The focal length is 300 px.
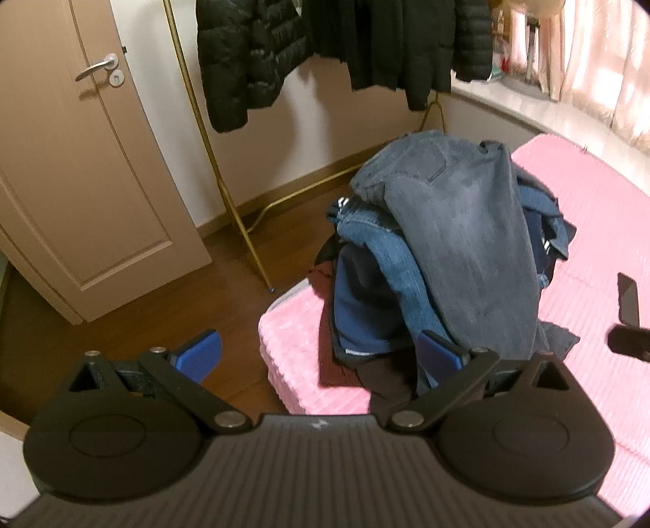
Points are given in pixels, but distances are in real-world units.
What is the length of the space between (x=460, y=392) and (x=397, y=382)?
0.360 meters

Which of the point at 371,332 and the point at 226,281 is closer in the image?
the point at 371,332

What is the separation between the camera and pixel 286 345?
1.546 ft

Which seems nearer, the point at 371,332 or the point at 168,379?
the point at 168,379

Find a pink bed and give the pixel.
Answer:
[601,244]

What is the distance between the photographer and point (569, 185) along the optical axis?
2.221 feet

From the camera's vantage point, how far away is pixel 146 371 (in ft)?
0.261

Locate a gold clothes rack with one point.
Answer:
[228,195]

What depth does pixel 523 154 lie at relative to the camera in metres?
0.782

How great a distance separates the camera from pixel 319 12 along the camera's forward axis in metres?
0.639

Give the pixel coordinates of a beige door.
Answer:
(81, 163)

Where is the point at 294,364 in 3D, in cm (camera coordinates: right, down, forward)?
(-4.4, 15.4, 44.7)

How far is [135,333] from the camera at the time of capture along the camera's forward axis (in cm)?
117.2

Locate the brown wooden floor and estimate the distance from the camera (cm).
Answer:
[163, 317], 122.2 cm

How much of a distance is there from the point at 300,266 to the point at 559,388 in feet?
4.277

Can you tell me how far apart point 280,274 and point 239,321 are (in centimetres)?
27.7

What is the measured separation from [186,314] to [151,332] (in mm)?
185

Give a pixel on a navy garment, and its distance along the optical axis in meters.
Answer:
(358, 317), 0.445 meters

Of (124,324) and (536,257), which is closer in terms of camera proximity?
(536,257)

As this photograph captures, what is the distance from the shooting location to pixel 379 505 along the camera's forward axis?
0.127 ft

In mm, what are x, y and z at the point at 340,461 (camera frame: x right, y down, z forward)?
(3, 38, 50)

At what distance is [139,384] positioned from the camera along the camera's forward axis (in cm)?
8.2
